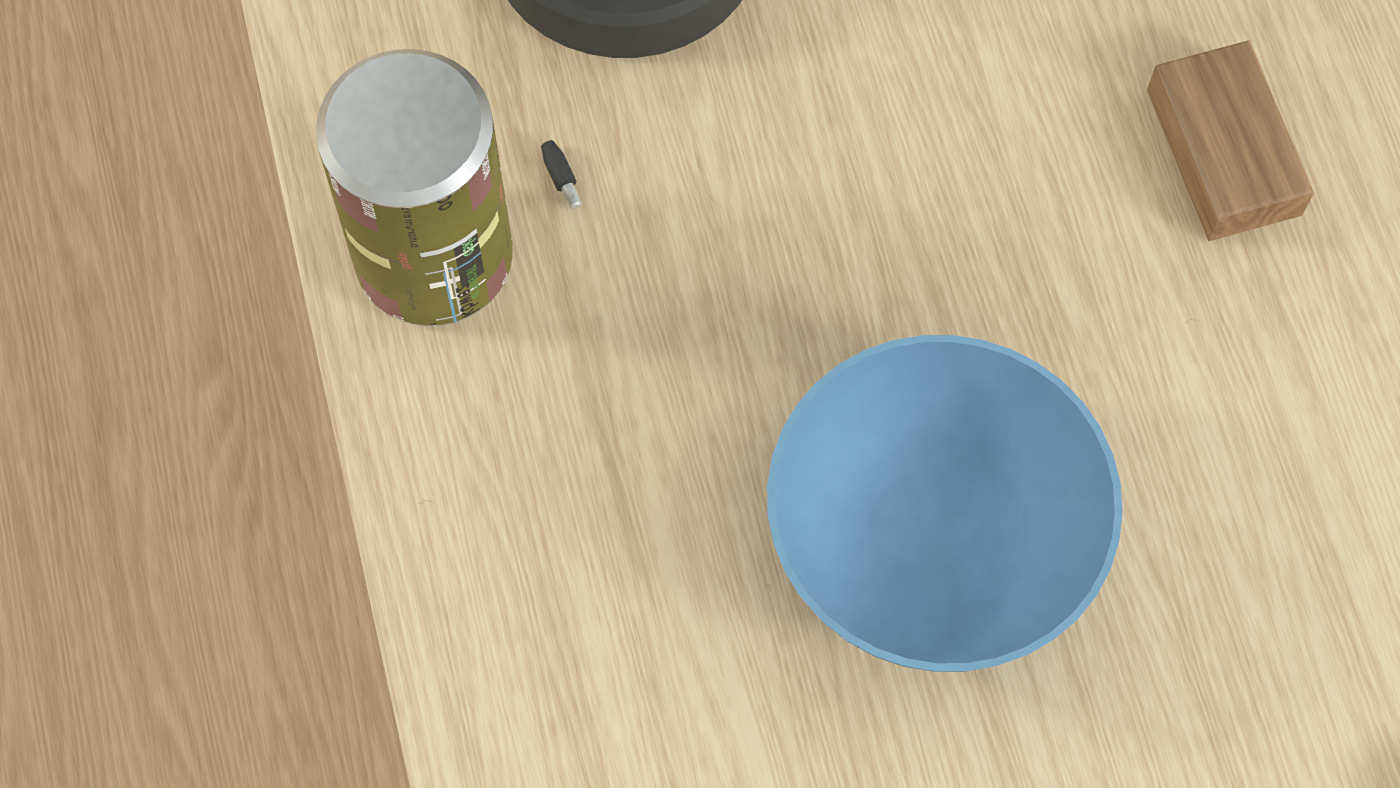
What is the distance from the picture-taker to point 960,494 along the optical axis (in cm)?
102.7

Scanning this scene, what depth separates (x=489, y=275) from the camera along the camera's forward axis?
103.5 cm

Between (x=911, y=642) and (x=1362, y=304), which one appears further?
(x=1362, y=304)

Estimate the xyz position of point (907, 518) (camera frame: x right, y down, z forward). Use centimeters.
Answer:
(8.3, 5.0, 102.3)

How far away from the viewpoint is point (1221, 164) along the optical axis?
1.057 metres

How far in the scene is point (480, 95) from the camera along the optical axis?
96.1 centimetres

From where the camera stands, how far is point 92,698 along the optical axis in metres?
1.945

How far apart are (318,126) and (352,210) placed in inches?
1.34

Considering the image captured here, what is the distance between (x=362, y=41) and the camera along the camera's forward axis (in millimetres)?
1105

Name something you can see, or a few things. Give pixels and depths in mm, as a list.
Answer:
- block (1229, 140): 1061 mm
- bowl (944, 503): 1026 mm

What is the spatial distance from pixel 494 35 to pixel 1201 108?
0.302 meters

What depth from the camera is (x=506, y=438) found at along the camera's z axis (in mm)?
1040

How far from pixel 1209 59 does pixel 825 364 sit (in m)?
0.208

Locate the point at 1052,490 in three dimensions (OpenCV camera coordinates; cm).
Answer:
(14.0, 3.8, 101.6)

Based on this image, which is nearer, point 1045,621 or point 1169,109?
point 1045,621

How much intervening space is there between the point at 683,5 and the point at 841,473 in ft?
0.690

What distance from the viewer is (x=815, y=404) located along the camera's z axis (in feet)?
3.284
